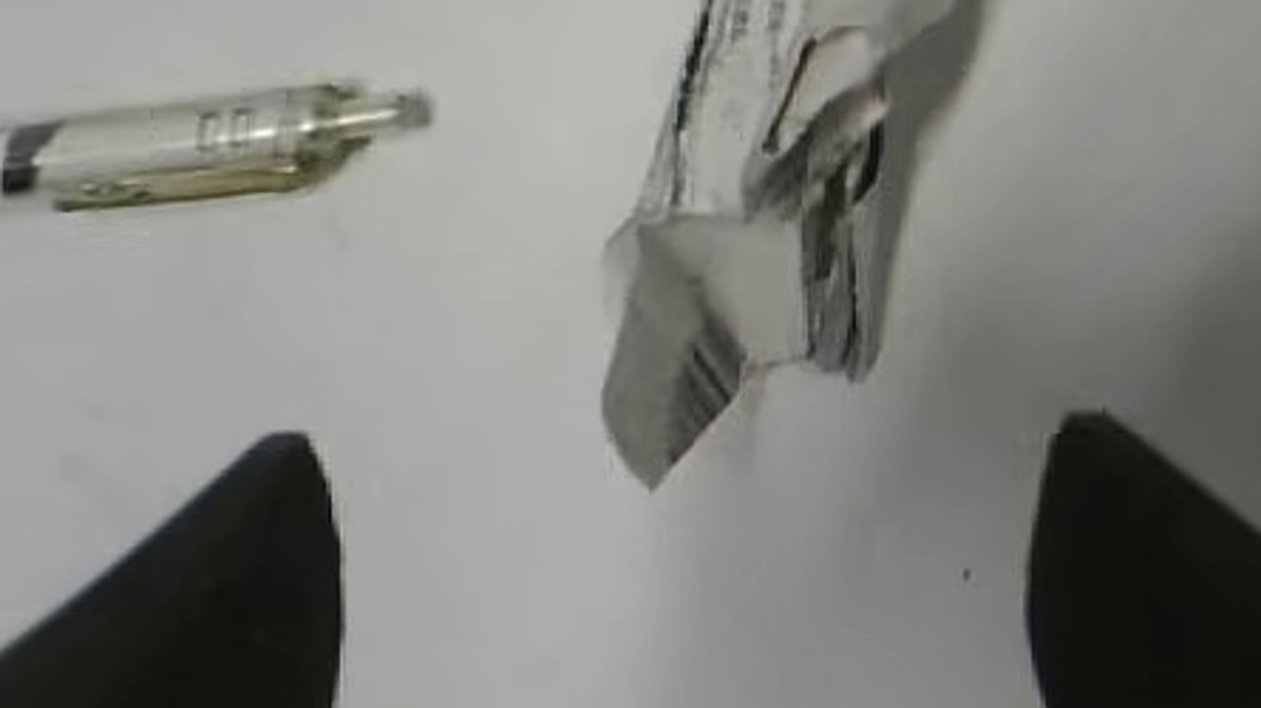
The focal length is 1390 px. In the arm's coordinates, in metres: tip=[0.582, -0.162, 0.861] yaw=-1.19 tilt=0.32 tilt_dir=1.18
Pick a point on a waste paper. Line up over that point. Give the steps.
Waste paper: at (780, 157)
Going straight down, the gripper lands at: (801, 324)
Gap right in the image ≈ -0.001 m
Gap up in the image ≈ 0.025 m
Image right, in the arm's axes = (cos(yaw), sin(yaw)) = (cos(-1.19), sin(-1.19)) = (0.372, -0.928)
Image up, in the arm's axes = (-sin(yaw), cos(yaw)) = (0.928, 0.372)
Move = gap right × image right + gap up × image up = -0.001 × (0.372, -0.928) + 0.025 × (0.928, 0.372) = (0.023, 0.010) m
New position = tip + move = (0.582, -0.162) + (0.023, 0.010) = (0.605, -0.152) m
Distance to move = √(0.023² + 0.010²) = 0.025 m
Lined up to begin with (within 0.02 m)? 0.025 ≥ 0.02, so no
